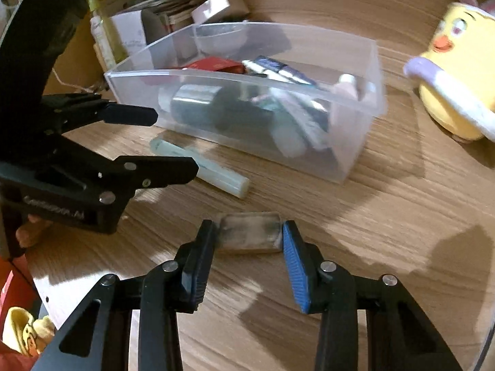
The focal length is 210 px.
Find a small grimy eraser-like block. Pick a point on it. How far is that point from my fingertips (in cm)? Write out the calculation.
Where the fingertips would meet: at (248, 233), depth ≈ 12.9 cm
Small grimy eraser-like block: at (247, 232), depth ≈ 12.0 cm
Forward = object depth − fingertip depth = 12.0 − 12.9 = -0.9 cm
Right of the fingertips ≈ -0.1 cm
Down from the fingertips ≈ -0.3 cm
Total distance = √(forward² + right² + down²) = √((-0.9)² + (-0.1)² + (-0.3)²) = 1.0 cm
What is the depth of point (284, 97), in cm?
11.5
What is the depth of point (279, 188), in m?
0.16
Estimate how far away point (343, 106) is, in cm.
10.0
